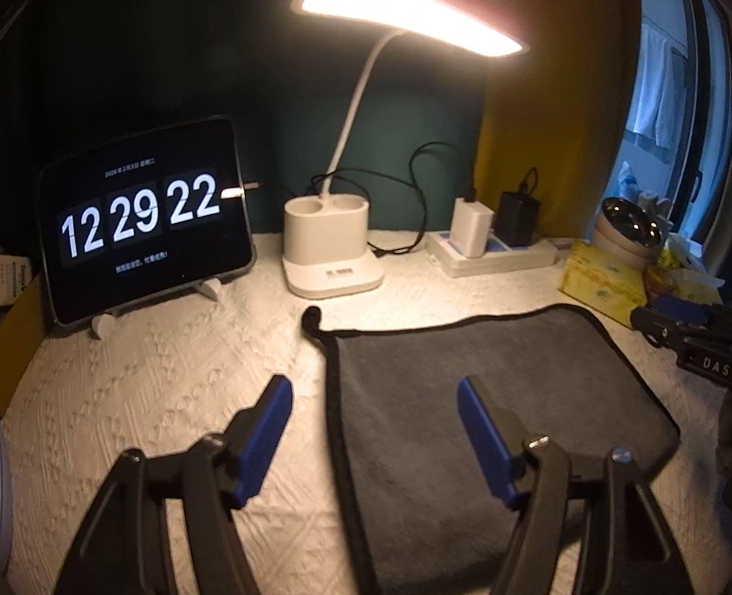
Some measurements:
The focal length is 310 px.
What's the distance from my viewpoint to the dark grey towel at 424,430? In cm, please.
The depth is 17.8 cm.

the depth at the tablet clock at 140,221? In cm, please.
It's about 24.2 cm away.

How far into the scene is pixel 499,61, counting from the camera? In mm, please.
Its depth is about 268 mm.

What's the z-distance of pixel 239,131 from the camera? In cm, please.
It's about 29.3 cm away.

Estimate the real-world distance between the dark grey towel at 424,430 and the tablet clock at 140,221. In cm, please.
My estimate is 31.9 cm.

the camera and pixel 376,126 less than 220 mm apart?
no

